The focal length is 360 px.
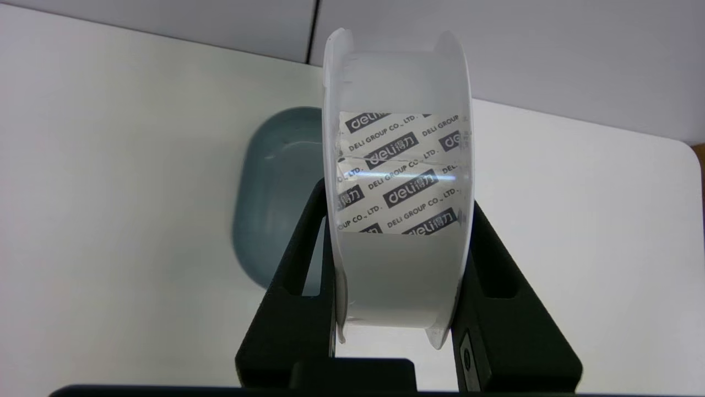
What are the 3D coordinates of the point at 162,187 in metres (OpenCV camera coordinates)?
(-0.139, -0.009, 0.257)

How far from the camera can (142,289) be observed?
245mm

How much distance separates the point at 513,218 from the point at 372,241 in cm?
27.4

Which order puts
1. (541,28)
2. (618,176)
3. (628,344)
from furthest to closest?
(618,176) → (628,344) → (541,28)

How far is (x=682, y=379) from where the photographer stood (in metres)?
0.332

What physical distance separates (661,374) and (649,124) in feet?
0.775

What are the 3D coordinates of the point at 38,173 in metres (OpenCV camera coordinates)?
(-0.215, -0.019, 0.241)

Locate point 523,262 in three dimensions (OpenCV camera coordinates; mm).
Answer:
(148, 54, 314)

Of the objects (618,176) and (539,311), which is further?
(618,176)

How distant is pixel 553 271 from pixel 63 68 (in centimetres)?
42.3

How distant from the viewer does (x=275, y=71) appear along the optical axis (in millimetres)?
289

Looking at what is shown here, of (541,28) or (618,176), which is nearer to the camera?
(541,28)

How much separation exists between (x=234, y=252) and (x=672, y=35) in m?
0.319

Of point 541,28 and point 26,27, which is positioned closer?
point 541,28

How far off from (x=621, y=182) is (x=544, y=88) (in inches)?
5.54

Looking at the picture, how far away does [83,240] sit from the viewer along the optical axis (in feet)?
0.792

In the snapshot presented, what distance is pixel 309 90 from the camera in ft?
0.962

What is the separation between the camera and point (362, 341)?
27.3cm

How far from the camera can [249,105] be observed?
280mm

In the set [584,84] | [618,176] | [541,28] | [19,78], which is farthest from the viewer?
[618,176]

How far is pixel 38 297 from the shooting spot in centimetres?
23.1

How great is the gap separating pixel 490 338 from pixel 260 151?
0.753 feet

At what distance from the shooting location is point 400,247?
0.081 meters
